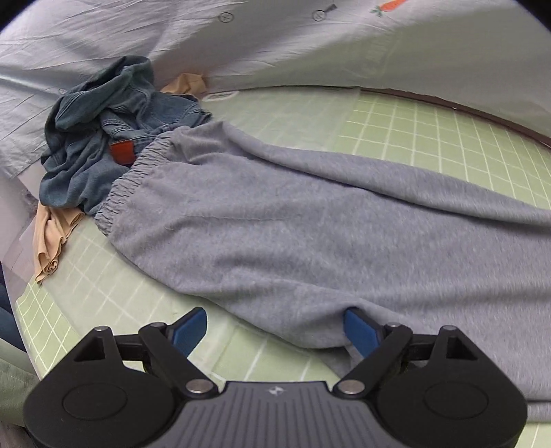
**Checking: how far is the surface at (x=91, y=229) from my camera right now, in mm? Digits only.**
333

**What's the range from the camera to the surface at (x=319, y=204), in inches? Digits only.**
8.9

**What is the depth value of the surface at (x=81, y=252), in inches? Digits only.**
12.2

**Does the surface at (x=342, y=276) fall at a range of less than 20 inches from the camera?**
yes

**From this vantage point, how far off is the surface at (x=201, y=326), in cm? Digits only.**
12.6

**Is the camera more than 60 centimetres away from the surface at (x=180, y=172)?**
no

